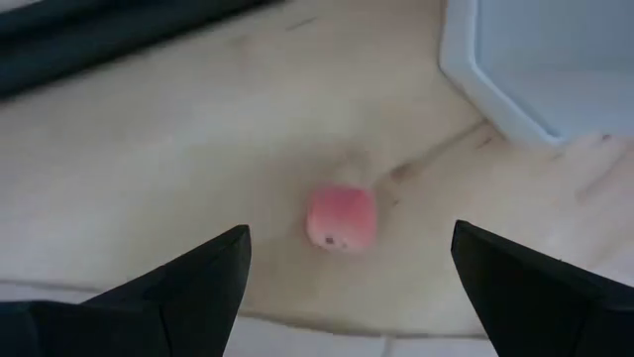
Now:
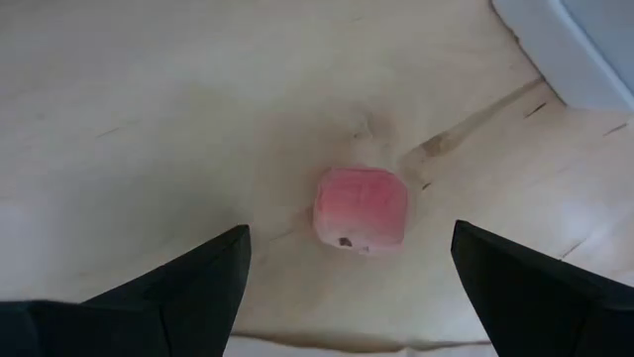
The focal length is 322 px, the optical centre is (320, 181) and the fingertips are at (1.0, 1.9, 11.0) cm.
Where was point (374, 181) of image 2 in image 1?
[354, 197]
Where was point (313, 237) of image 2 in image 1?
[306, 240]
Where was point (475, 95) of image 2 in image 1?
[432, 133]
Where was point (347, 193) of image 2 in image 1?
[331, 205]
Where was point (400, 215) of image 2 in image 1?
[376, 222]
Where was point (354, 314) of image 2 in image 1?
[340, 303]
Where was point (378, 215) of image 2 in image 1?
[353, 219]
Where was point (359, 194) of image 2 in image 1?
[341, 206]
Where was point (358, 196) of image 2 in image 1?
[340, 207]
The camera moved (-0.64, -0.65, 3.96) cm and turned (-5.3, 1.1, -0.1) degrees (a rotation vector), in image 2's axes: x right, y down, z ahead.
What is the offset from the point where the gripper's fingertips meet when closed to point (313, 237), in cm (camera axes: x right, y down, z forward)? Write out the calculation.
Same point in image 1: (306, 240)
Lens distortion: small
Without the rotation = (306, 240) rotated by (5.3, -1.1, 0.1) degrees = (300, 210)
Disparity in y = 210 - 237 = -27 px
Pixels from centre = 210 - 181 = 29 px
Depth = (focal length * move down - pixels from centre * move ahead) / disparity = (322 * (-0.65) - 29 * 3.96) / (-27) = (-209.3 - 114.84) / (-27) = -324.14 / (-27) = 12.0 cm
Right of the camera = (x - centre x) * depth / focal length = (313 - 320) * 12.0 / 322 = -0.3 cm
Down from the camera = (y - centre y) * depth / focal length = (237 - 181) * 12.0 / 322 = 2.1 cm
From the fingertips = (right, down, depth) - fingertips = (-0.3, 2.1, 12.0) - (1.0, 1.9, 11.0) = (-1.3, 0.2, 1.0) cm
Between the fingers? maybe
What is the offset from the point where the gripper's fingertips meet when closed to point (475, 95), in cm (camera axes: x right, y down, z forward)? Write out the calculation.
Same point in image 1: (432, 133)
Lens distortion: small
Without the rotation = (432, 133) rotated by (5.3, -1.1, 0.1) degrees = (427, 103)
Disparity in x = 427 - 475 = -48 px
Pixels from centre = 427 - 320 = 107 px
Depth = (focal length * move right - pixels from centre * move ahead) / disparity = (322 * (-0.64) - 107 * 3.96) / (-48) = (-206.08 - 423.72) / (-48) = -629.8 / (-48) = 13.1 cm
Right of the camera = (x - centre x) * depth / focal length = (475 - 320) * 13.1 / 322 = 6.3 cm
Down from the camera = (y - centre y) * depth / focal length = (95 - 181) * 13.1 / 322 = -3.5 cm
From the fingertips = (right, down, depth) - fingertips = (6.3, -3.5, 13.1) - (1.0, 1.9, 11.0) = (5.3, -5.4, 2.1) cm
Between the fingers? no
